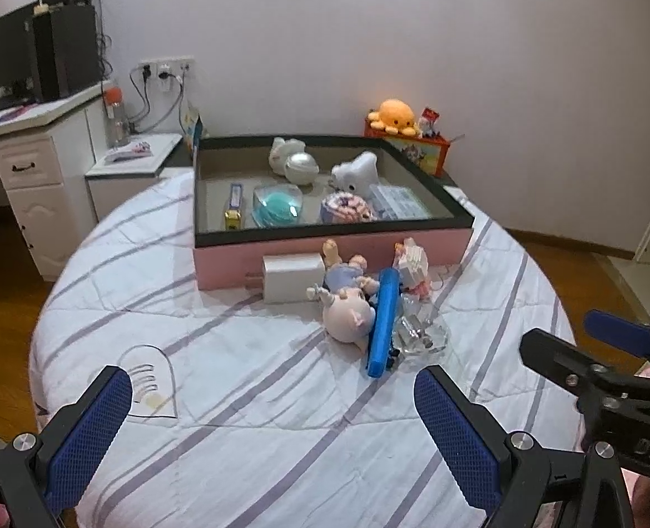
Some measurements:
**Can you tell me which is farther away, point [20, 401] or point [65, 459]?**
Point [20, 401].

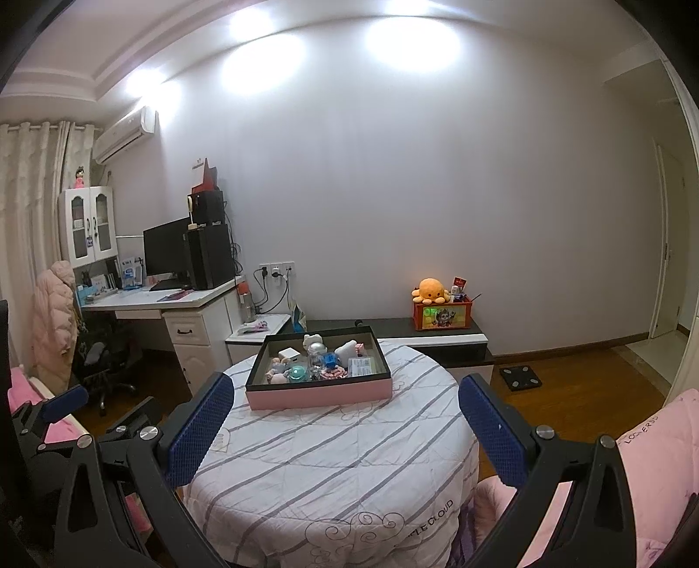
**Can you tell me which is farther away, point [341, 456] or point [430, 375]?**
Point [430, 375].

